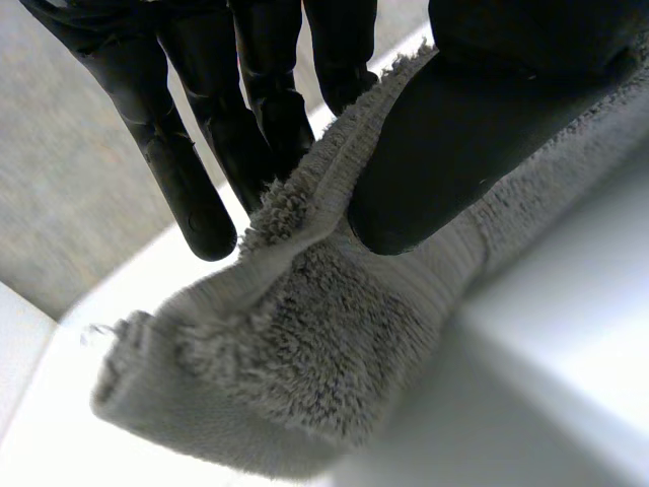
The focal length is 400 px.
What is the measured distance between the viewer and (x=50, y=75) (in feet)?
1.892

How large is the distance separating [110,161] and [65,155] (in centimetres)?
6.2

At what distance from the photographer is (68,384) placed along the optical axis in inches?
17.71

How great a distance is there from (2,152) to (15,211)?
8.9 cm

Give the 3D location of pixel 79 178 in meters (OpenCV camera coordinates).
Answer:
(-0.392, -0.110, 0.630)

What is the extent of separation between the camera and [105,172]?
25.26 inches

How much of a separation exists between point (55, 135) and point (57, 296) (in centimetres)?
26.6

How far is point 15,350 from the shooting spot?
0.540 m

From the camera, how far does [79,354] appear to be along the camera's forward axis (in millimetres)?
501

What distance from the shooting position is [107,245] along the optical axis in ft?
2.214

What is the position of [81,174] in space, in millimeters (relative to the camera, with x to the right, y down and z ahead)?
(-388, -116, 629)

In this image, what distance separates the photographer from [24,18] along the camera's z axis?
54.8 centimetres

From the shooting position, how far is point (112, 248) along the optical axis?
67.8cm

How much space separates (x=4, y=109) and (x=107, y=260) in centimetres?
26.4

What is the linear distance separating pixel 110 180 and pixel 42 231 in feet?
0.439

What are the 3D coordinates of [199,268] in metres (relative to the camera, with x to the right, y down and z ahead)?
(-0.154, 0.026, 0.486)

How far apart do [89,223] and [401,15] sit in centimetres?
67.3

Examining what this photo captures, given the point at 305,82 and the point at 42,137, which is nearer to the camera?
the point at 42,137

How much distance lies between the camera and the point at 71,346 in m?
0.539
